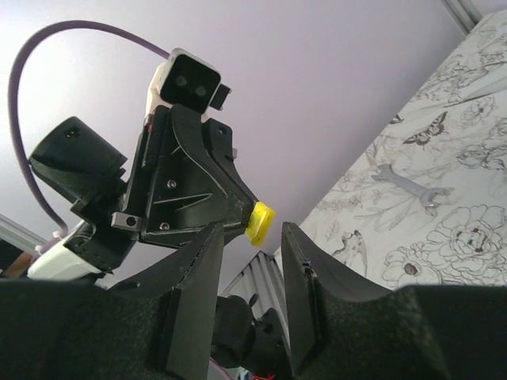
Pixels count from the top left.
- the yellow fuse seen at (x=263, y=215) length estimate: 1.9 cm
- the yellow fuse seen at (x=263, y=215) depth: 14.4 cm
